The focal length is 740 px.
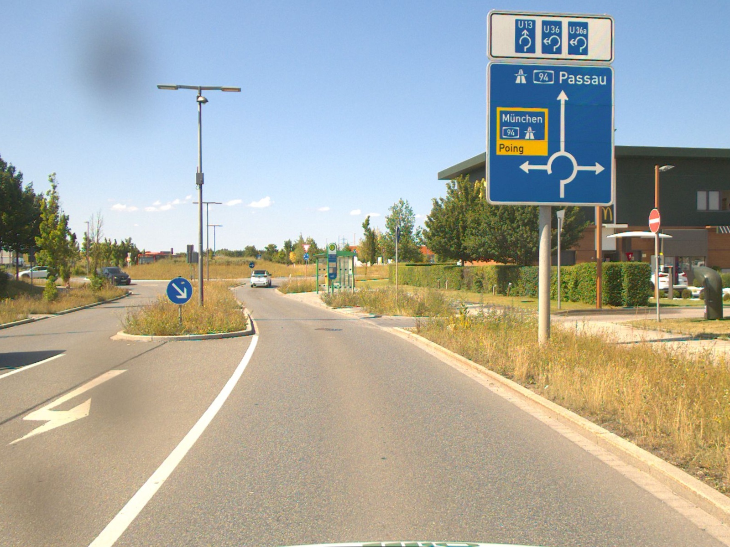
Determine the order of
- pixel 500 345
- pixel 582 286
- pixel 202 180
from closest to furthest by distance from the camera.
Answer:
pixel 500 345
pixel 202 180
pixel 582 286

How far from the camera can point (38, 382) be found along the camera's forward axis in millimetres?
10610

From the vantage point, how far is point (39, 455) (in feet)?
20.8

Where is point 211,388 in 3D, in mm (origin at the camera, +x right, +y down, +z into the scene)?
(-2031, 1447, 9812)

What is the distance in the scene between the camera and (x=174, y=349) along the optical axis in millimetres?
14631

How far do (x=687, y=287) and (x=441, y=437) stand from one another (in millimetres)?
28630

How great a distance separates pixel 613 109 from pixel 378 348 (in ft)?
21.2

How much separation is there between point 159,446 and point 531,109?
9.97 metres

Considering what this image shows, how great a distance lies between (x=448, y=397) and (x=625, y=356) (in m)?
3.23

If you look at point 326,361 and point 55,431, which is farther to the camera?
point 326,361

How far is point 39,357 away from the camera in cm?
1381

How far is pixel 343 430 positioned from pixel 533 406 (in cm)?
255

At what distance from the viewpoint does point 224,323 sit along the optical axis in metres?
17.5

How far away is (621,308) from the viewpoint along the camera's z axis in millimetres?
24856

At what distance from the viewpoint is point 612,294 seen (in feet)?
87.4

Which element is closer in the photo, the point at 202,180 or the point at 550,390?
the point at 550,390

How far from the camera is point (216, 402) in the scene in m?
8.68

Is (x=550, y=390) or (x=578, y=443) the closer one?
(x=578, y=443)

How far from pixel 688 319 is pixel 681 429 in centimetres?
1491

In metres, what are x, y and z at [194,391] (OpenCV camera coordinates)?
(-2.19, 1.45, 9.54)

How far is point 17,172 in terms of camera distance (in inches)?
2109

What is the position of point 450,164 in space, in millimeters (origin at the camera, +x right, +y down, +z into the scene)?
(1640, -1997, 14122)

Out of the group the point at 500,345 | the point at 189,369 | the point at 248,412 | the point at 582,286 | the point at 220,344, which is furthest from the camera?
the point at 582,286
